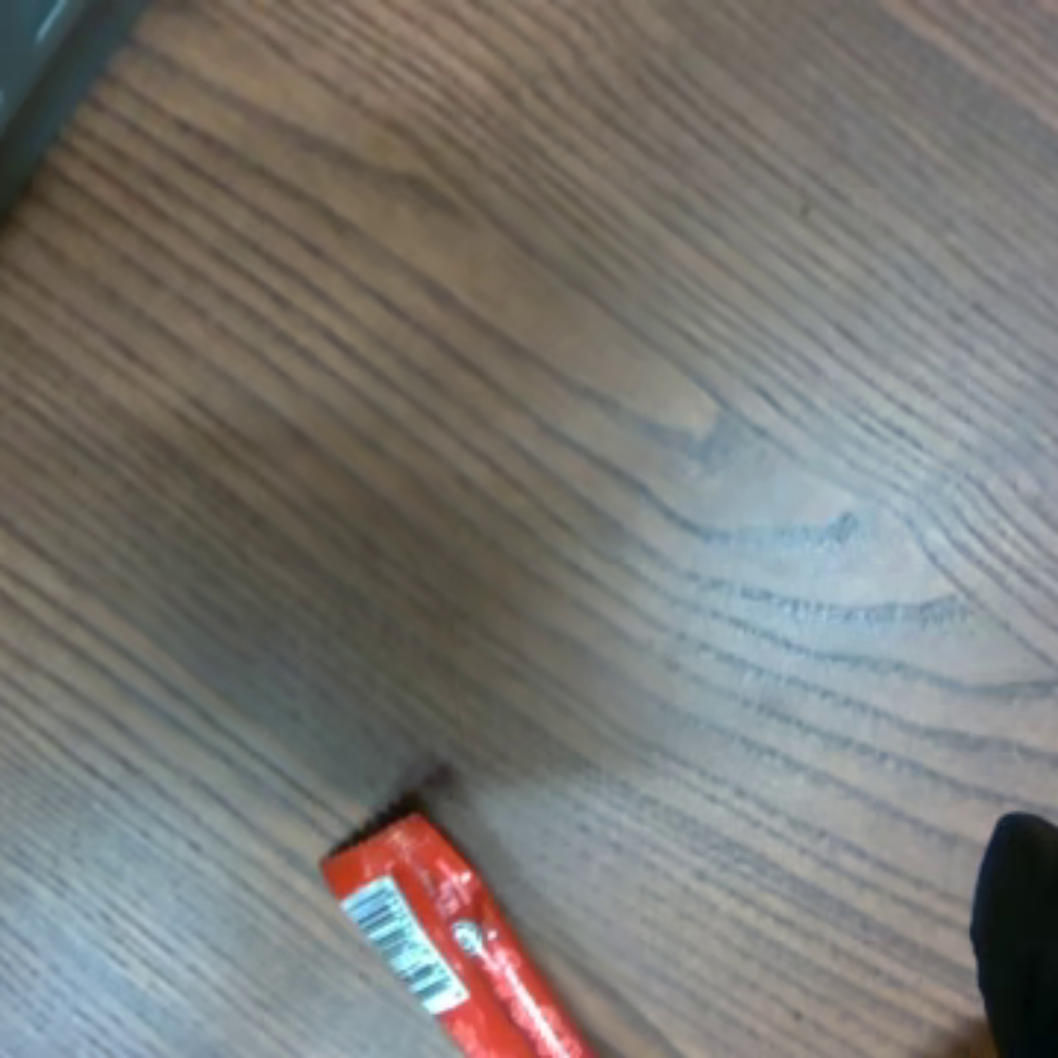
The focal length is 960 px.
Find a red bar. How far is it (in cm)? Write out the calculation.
Pixel: (448, 947)
Endpoints: (415, 994), (503, 921)
Apparent size = √((503 - 415)² + (994 - 921)²) = 114 px
Real size ≈ 2.6 cm
Depth = focal length × real size / apparent size = 960 × 2.6 / 114 = 21.9 cm
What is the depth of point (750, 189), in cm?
21.3
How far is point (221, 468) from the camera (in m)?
0.222
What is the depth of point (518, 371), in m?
0.218
